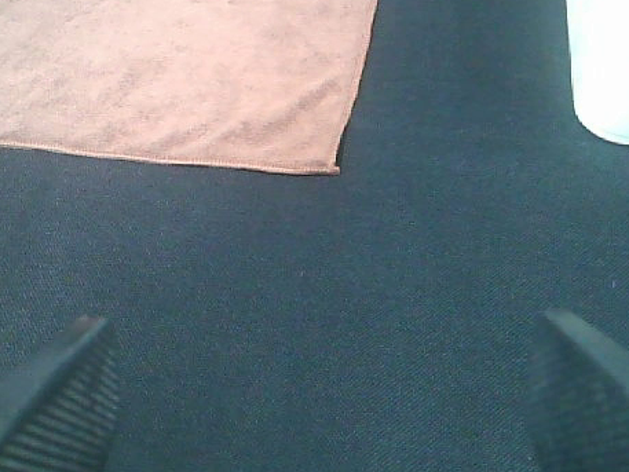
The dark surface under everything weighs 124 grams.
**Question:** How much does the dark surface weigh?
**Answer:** 124 grams

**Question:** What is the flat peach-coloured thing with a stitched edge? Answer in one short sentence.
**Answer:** It is a cloth, like a small towel.

**Question:** What's the z-distance of the towel at 168,33 from the camera, in inches? Answer in JSON.
**Answer:** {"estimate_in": 19.2}

**Question:** Please report the distance between the lens and the spot at 264,15. Use inches. Answer in JSON.
**Answer:** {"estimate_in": 19.4}

**Question:** Now determine: the spot at 7,348 or the spot at 70,412, which is farther from the camera? Answer in JSON.
**Answer:** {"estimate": "spot at 7,348"}

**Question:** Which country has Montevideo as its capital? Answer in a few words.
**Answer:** Uruguay

**Question:** I want to know how far the spot at 541,79 is from the camera. Use inches. Answer in JSON.
**Answer:** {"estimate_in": 17.6}

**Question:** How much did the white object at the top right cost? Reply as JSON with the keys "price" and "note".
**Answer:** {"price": null, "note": "The photo doesn't show what it cost."}

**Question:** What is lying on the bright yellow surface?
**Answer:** The surface is dark blue, not yellow.

